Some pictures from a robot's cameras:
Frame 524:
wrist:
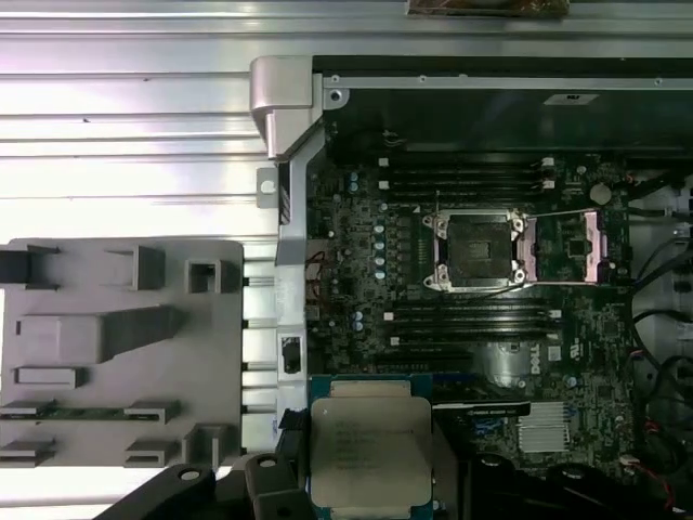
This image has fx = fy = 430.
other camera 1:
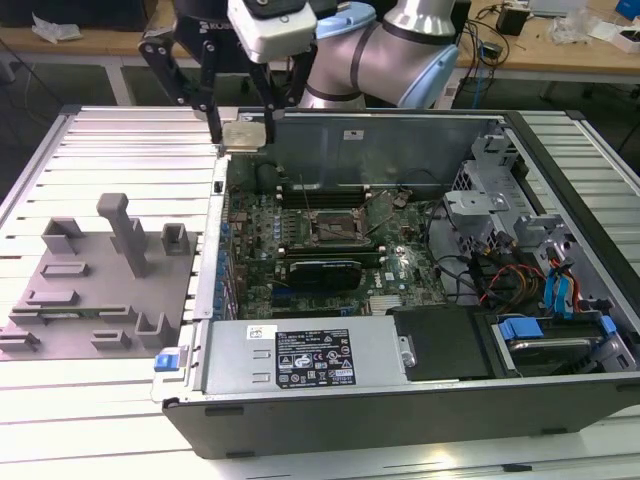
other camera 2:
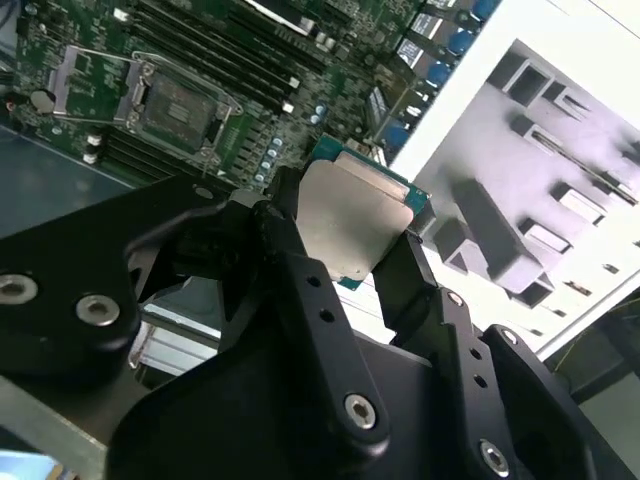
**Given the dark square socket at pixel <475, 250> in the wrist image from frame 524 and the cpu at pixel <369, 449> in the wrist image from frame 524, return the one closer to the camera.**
the cpu

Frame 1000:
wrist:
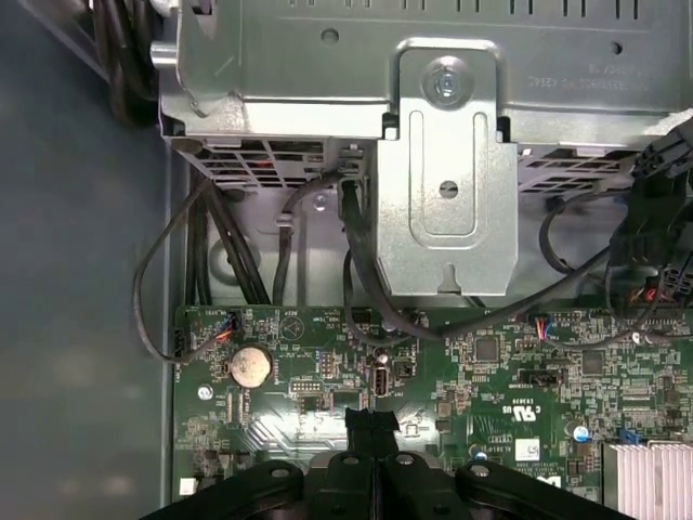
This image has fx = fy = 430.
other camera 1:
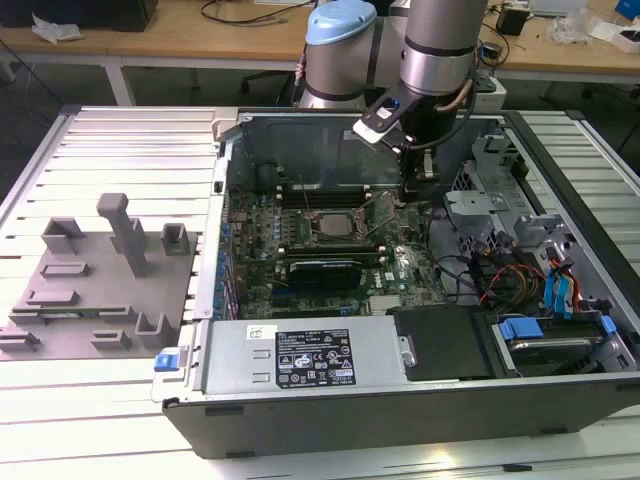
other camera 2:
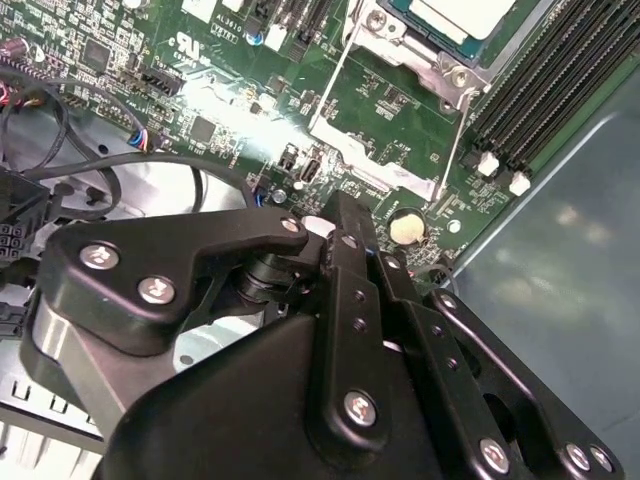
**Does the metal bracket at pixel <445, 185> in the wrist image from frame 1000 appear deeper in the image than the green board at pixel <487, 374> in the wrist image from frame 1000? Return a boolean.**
false

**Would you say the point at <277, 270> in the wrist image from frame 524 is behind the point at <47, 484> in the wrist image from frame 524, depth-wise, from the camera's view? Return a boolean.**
false

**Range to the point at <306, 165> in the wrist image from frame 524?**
25.6 centimeters

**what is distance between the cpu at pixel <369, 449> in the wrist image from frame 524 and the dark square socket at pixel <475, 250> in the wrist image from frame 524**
27.8 centimeters

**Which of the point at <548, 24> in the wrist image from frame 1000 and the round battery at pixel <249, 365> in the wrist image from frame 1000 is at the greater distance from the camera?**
the round battery at pixel <249, 365> in the wrist image from frame 1000

